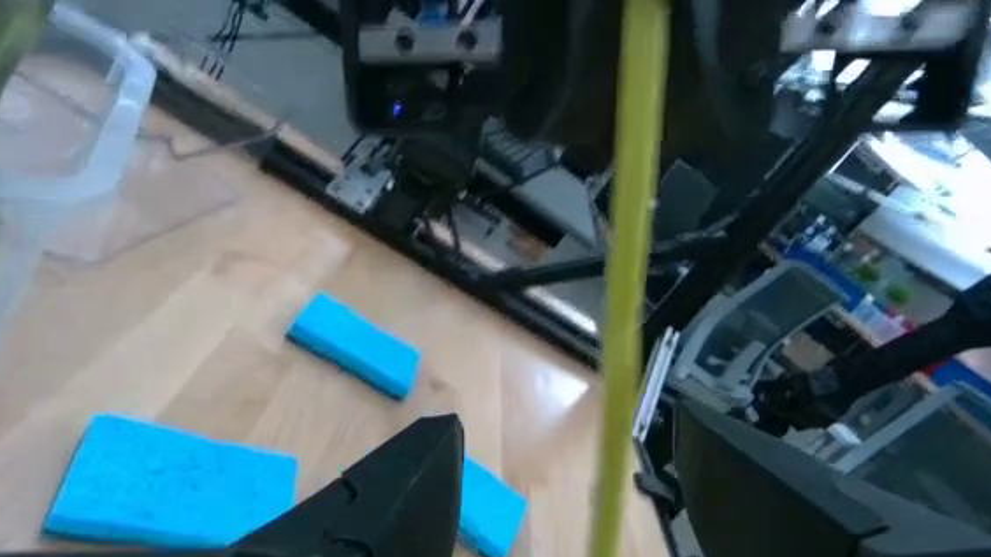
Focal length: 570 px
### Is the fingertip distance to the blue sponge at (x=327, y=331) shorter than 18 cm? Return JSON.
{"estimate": false}

